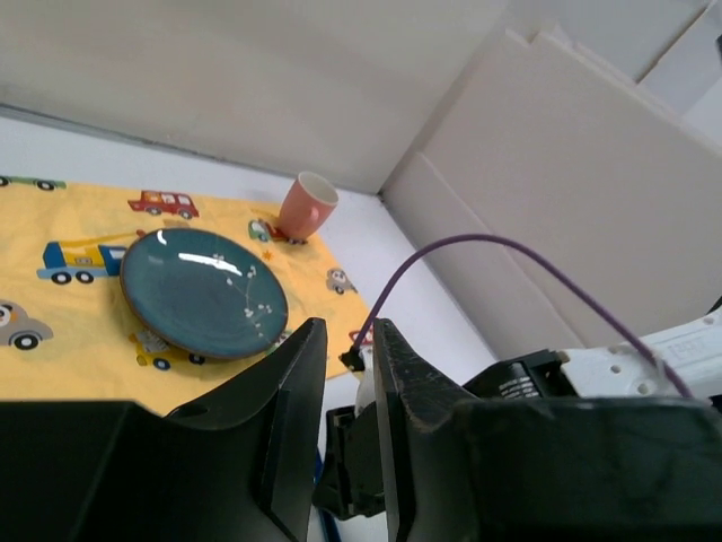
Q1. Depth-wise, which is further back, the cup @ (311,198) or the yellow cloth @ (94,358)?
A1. The cup is further away.

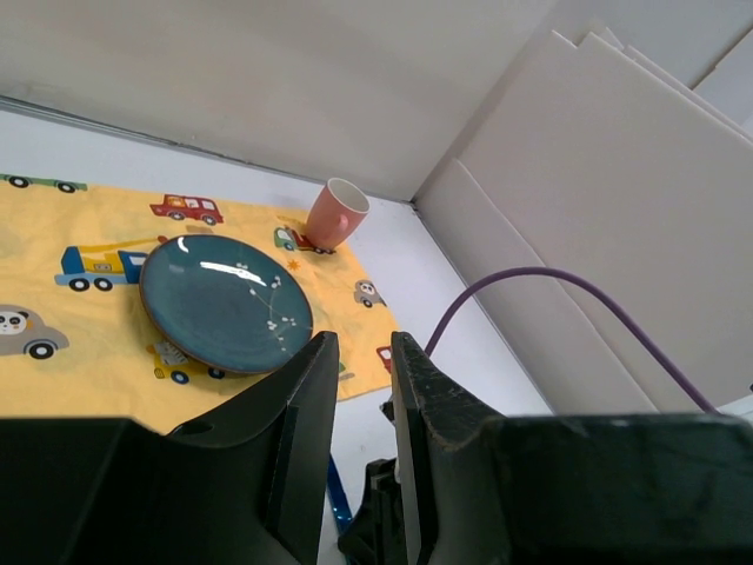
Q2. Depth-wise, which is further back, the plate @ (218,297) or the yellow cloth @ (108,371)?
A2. The plate is further away.

